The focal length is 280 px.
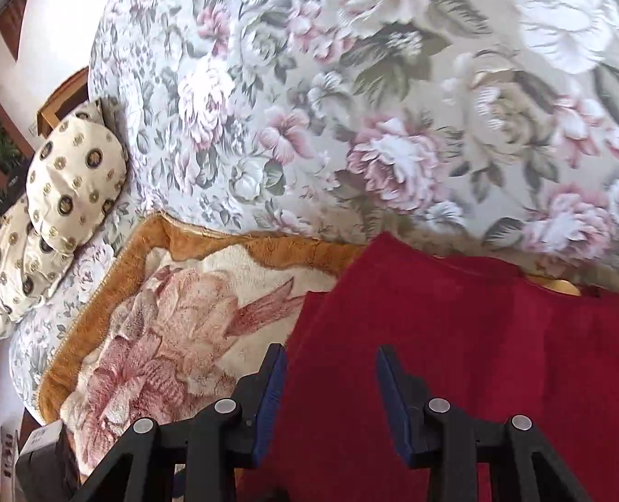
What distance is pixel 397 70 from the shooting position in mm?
172

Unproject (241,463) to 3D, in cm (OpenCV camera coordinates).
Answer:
(-2.0, 5.7, 5.9)

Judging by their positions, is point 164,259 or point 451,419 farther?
point 164,259

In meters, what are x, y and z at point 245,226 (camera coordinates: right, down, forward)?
(-0.088, -0.034, 0.379)

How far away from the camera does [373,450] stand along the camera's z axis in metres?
0.125

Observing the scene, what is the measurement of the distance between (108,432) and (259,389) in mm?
325

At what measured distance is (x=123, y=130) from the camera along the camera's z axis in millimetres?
432

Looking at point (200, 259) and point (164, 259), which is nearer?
point (200, 259)

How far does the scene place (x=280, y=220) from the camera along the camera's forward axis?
1.073 ft

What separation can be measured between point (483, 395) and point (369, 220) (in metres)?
0.178

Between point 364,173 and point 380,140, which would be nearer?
point 380,140

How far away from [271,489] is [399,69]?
0.293m

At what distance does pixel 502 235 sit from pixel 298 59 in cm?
23.2

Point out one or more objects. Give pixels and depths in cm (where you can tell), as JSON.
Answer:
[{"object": "floral sofa cushion", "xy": [393, 94], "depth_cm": 18.2}, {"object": "cream patterned pillow", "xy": [68, 185]}, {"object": "red garment", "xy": [484, 368], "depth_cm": 13.8}]

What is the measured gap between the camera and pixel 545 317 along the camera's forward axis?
14.7 cm

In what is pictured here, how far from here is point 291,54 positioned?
0.217 metres

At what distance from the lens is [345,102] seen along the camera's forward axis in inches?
8.18

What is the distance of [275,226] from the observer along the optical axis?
342 mm
